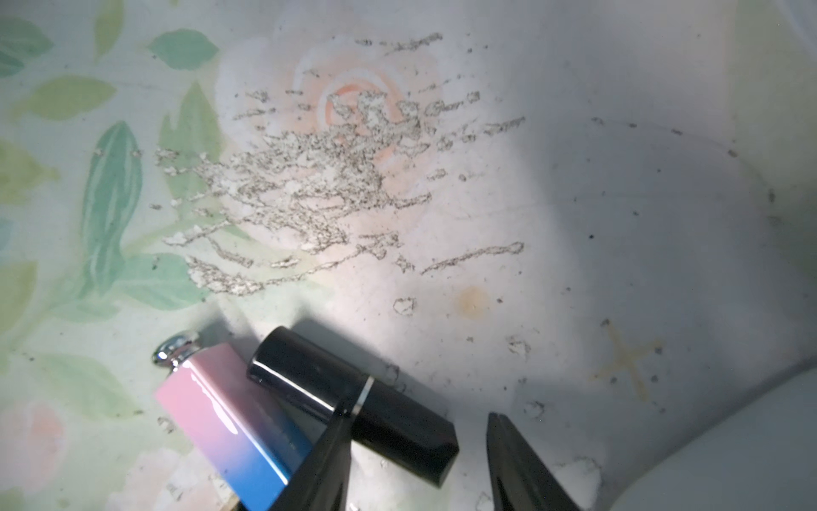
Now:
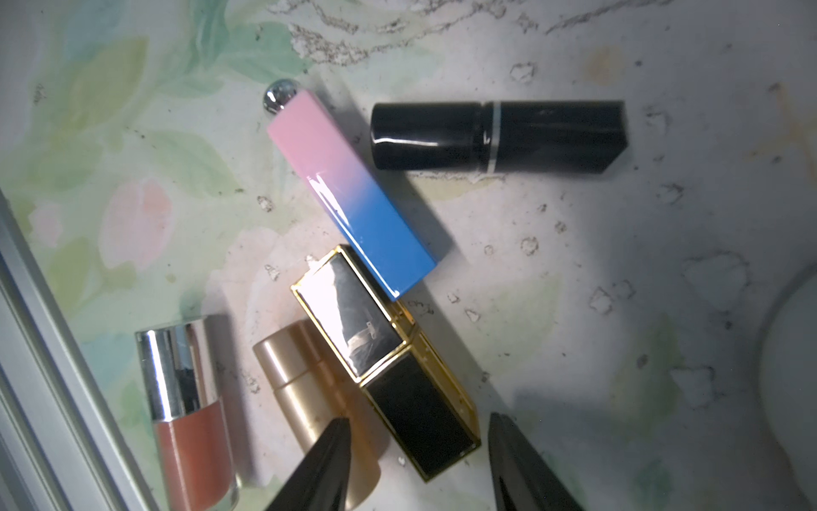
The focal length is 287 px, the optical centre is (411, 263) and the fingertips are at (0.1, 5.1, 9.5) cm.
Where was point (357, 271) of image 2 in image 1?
out of view
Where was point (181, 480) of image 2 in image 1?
out of view
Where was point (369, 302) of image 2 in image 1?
out of view
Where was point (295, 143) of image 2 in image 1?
[182, 410]
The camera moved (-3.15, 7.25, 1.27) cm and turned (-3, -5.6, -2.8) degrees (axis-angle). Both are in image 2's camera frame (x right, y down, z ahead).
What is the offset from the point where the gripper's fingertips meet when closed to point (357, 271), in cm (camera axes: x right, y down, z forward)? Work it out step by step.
Same point in image 1: out of view, so can't triangulate
Depth by eye ≈ 9.2 cm
Right of the camera = (x - centre x) · depth / focal length = (357 - 411) · 9.2 / 287 = -1.7 cm
Down from the camera = (y - centre y) · depth / focal length = (271 - 263) · 9.2 / 287 = 0.3 cm
Offset = (right, down, depth) - fingertips = (-1.7, 0.3, 9.2) - (0.1, 5.1, 9.5) = (-1.8, -4.8, -0.3) cm
Between the fingers? no
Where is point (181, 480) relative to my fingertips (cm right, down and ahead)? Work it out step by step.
Same point in image 1: out of view, so can't triangulate
Depth by eye ≈ 10.7 cm
Right of the camera ≈ -8.6 cm
Down from the camera ≈ 7.5 cm
Offset = (right, down, depth) - fingertips = (-8.6, 7.5, 10.7) - (0.1, 5.1, 9.5) = (-8.7, 2.4, 1.2) cm
Between the fingers? no
